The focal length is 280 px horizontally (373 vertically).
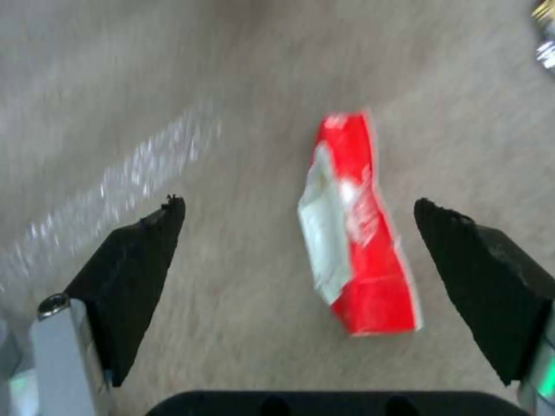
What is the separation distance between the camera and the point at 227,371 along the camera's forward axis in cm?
26.3

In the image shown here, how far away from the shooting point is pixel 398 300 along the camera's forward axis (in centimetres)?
23.3

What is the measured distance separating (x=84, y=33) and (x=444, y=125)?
452 mm

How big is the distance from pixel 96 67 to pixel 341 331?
14.74 inches

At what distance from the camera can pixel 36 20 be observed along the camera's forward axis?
37.2 cm

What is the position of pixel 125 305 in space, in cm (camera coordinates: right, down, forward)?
(-4.5, 2.1, 8.2)

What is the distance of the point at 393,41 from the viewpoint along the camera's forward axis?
1.088ft

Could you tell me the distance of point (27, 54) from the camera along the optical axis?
0.362 meters

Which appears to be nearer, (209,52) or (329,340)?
(329,340)

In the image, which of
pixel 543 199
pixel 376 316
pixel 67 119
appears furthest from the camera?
pixel 67 119

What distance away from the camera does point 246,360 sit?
10.40 inches

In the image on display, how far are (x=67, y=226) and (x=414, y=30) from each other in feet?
1.423

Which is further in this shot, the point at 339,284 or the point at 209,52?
the point at 209,52

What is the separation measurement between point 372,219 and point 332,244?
0.122 ft

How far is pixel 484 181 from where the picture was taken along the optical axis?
287mm

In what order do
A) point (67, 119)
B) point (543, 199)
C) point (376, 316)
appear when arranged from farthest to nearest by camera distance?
point (67, 119)
point (543, 199)
point (376, 316)

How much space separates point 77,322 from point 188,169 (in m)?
0.256

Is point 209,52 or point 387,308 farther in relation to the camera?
point 209,52

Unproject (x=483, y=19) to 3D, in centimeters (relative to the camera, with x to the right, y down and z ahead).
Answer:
(24.5, -17.0, 33.0)

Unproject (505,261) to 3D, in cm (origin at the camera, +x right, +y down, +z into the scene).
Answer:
(6.7, 1.1, 8.1)

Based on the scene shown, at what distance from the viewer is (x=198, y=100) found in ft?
1.087

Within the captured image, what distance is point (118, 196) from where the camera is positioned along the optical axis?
1.019 ft

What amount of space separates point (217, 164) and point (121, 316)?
0.791 ft
